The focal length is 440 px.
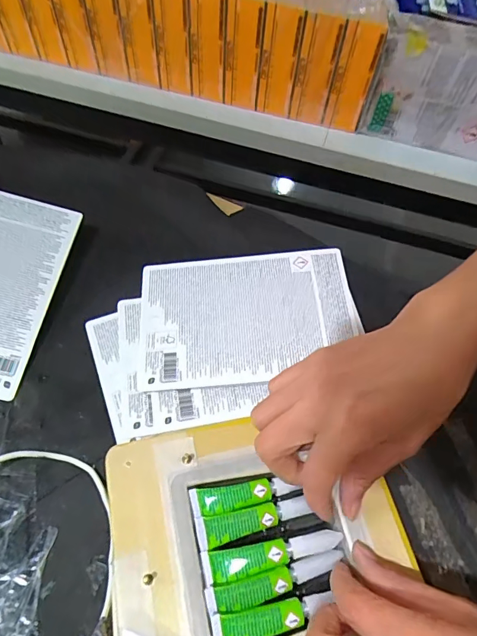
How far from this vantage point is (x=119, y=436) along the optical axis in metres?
0.312

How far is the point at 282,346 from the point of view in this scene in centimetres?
33.4

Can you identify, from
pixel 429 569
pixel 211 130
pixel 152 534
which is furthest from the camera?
pixel 211 130

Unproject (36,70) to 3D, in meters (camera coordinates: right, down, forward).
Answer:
(-0.241, -0.296, 0.523)

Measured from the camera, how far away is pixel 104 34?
0.483 meters

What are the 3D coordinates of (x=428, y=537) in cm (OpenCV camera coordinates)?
(12.8, 14.8, 29.5)

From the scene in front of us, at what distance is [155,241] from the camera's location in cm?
41.0

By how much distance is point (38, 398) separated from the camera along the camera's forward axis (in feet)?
1.064

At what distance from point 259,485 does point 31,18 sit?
0.552m

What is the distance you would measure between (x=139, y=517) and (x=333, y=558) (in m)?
0.117

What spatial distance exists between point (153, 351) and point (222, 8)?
342mm

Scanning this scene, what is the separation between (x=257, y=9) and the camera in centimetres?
41.8

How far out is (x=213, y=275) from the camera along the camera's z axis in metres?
0.370

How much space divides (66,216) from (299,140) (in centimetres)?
26.6

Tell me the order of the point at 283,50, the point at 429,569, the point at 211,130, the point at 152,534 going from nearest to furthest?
1. the point at 152,534
2. the point at 429,569
3. the point at 283,50
4. the point at 211,130

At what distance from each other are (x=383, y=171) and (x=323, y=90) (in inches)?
4.28

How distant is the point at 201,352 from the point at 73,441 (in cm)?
11.0

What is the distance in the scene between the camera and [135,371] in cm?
33.2

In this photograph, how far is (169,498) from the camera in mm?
263

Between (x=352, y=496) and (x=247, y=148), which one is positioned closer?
(x=352, y=496)

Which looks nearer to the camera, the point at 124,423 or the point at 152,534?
the point at 152,534

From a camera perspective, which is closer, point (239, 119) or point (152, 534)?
point (152, 534)

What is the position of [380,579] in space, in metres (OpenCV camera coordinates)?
(0.075, 0.137, 0.230)
